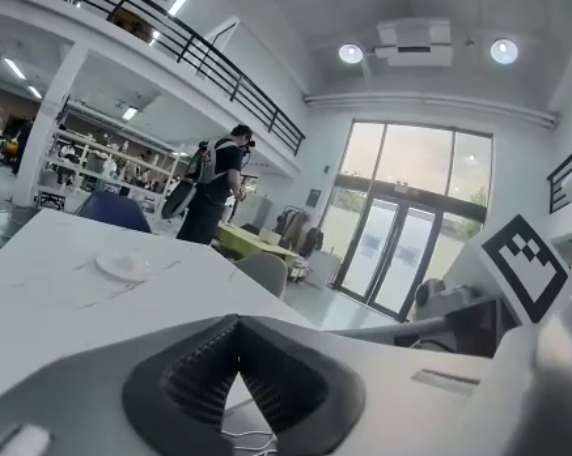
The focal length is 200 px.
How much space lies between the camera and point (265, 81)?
151.90 inches

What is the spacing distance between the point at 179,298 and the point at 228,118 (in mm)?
3658

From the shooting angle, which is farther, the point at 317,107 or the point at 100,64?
the point at 317,107

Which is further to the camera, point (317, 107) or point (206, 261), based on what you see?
point (317, 107)

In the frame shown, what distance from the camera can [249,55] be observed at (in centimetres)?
332.6

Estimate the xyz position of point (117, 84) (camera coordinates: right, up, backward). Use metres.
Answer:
(-2.788, 2.575, -2.164)

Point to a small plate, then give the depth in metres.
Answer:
[125, 268], 0.337 metres

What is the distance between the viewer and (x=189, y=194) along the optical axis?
1.551 meters

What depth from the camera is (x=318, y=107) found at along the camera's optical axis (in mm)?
5372

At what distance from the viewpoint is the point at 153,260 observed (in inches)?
17.85

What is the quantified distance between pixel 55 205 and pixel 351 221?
234.90 inches

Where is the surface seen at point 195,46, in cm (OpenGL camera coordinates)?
(-130.6, 303.2, -231.8)

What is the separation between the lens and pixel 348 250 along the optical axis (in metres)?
4.722

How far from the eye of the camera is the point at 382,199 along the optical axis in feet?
15.006

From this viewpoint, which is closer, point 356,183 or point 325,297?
point 325,297

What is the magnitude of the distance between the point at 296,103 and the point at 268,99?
4.186 feet

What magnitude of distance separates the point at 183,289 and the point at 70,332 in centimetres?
26.4

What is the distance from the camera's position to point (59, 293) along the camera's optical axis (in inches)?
6.56
